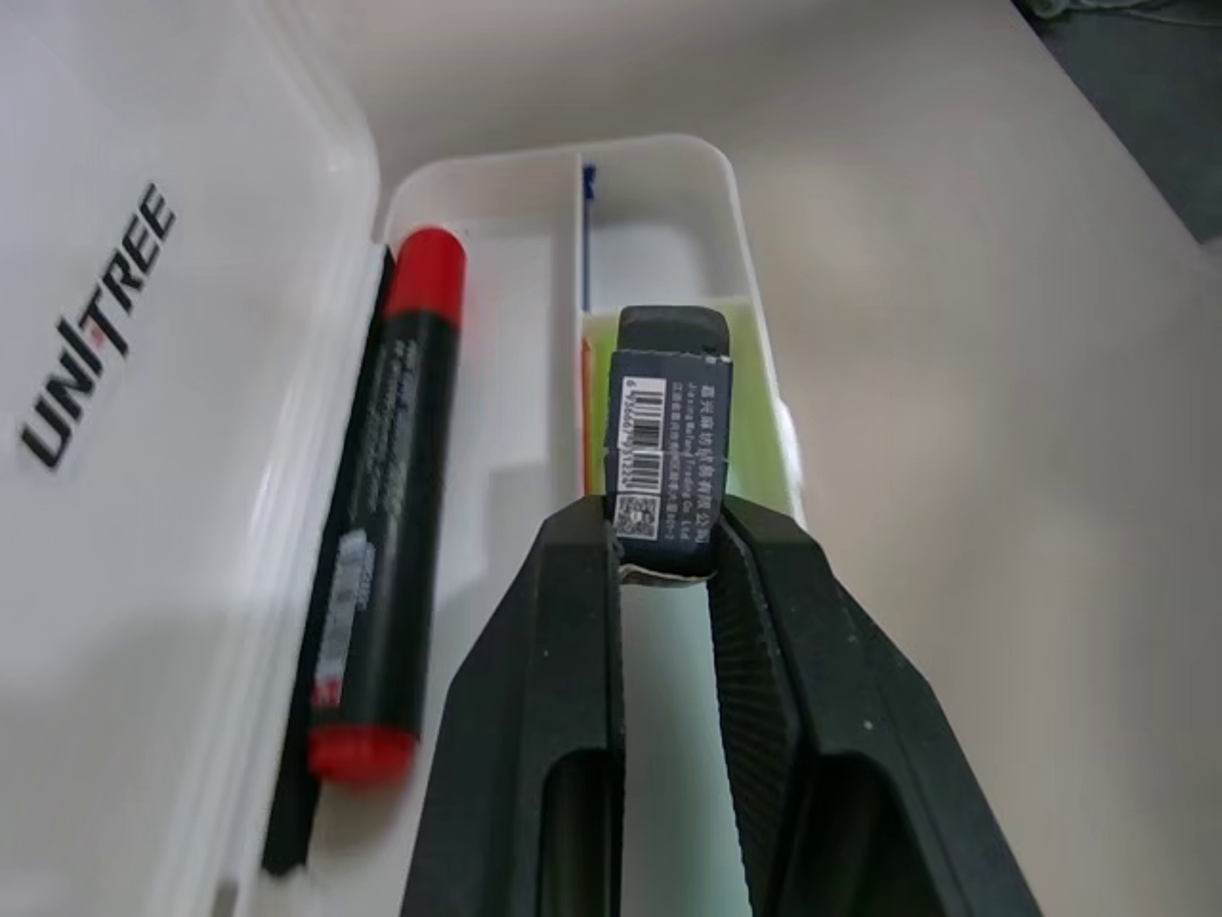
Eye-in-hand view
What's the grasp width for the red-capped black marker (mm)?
about 15 mm

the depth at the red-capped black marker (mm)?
about 112 mm

